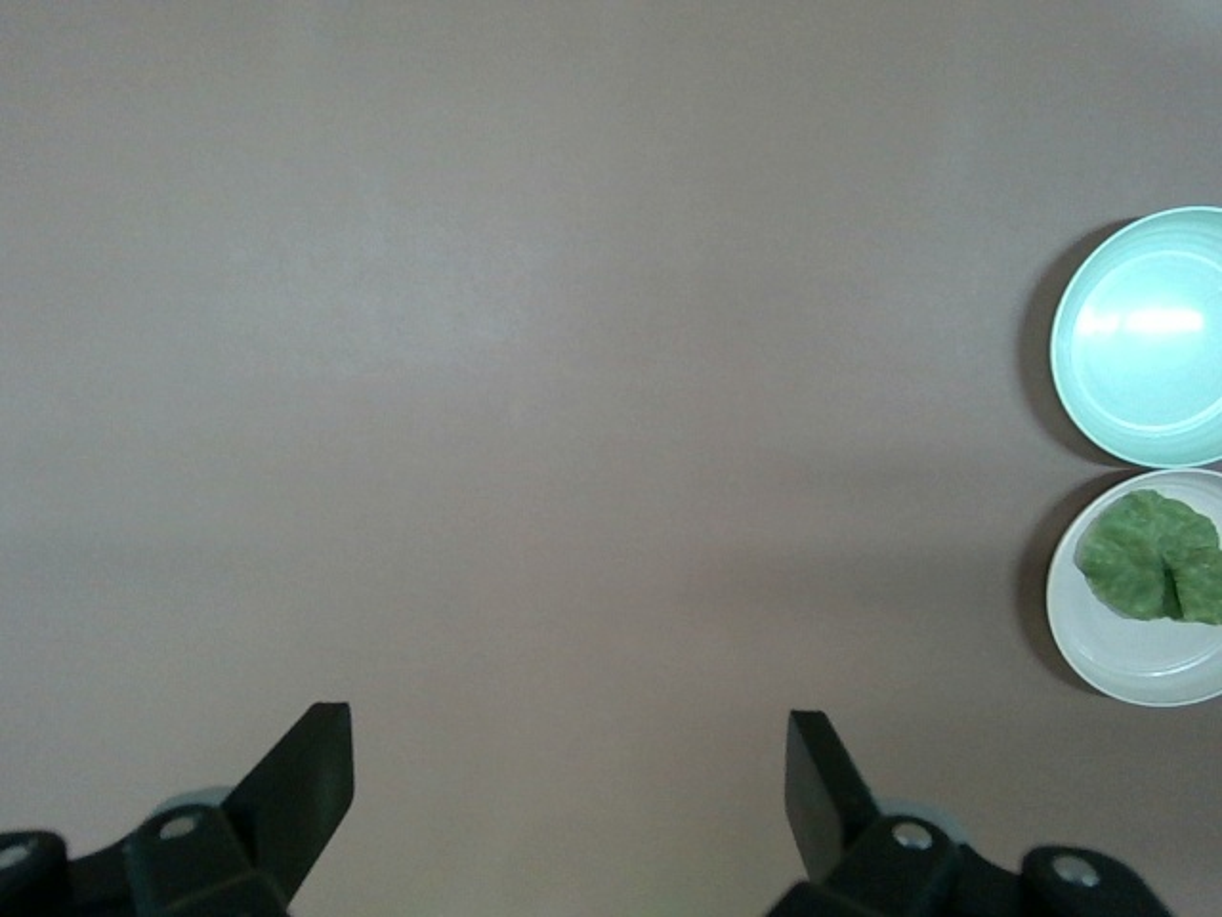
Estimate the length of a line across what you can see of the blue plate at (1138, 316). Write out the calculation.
Physical size ≈ 18.6 cm
Opposite edges: (1136, 222), (1136, 463)
Size in pixels = 463 - 222 = 241 px
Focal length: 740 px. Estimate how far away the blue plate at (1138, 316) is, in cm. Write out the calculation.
Distance = focal length · physical size / size in pixels = 740 · 18.6 / 241 = 57.1 cm
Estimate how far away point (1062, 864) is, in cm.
9.6
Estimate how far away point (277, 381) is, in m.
0.616
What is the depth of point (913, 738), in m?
0.640
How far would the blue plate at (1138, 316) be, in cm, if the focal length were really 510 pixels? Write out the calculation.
Distance = focal length · physical size / size in pixels = 510 · 18.6 / 241 = 39.4 cm
